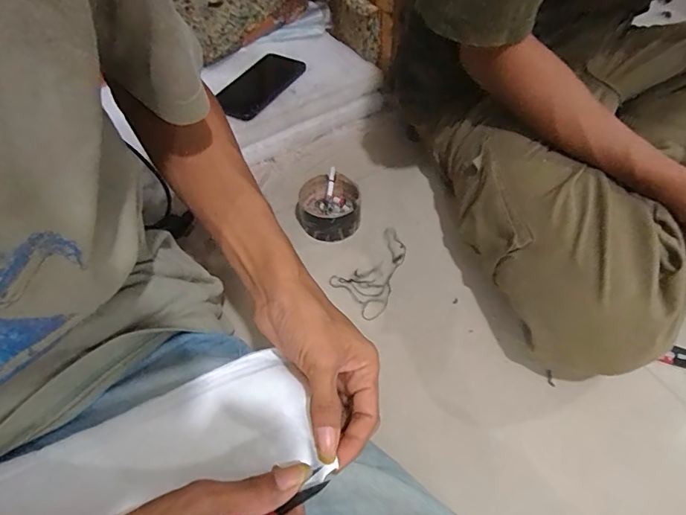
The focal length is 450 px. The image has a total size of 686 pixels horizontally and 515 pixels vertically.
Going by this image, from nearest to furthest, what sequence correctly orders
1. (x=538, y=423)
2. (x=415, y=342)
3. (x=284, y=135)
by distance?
(x=538, y=423)
(x=415, y=342)
(x=284, y=135)

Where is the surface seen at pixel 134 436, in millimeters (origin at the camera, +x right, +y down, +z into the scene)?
(-158, 136, 342)

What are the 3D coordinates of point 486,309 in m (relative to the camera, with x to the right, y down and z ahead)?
(0.170, 0.062, 0.534)

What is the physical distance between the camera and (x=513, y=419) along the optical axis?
45.7cm

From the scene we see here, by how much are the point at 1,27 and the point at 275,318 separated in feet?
0.726

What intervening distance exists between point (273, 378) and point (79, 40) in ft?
0.853

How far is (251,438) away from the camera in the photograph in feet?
1.090

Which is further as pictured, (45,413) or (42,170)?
(45,413)

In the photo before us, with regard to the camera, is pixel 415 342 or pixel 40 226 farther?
pixel 415 342

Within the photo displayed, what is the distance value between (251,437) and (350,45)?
721 mm

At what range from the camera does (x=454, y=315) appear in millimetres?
532

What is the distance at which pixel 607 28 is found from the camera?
0.551m

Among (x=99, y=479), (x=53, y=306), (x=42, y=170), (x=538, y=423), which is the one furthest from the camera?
(x=538, y=423)

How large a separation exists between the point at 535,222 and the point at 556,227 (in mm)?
21

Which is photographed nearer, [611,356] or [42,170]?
[42,170]

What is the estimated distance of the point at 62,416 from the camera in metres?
0.326

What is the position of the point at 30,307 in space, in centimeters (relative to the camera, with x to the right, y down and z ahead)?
(-18.6, 3.0, 26.8)

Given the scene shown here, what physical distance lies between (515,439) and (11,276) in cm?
43.7

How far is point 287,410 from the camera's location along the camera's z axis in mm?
344

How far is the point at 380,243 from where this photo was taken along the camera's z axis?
601mm

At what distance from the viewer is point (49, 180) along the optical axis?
0.760ft

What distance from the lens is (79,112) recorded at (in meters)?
0.225
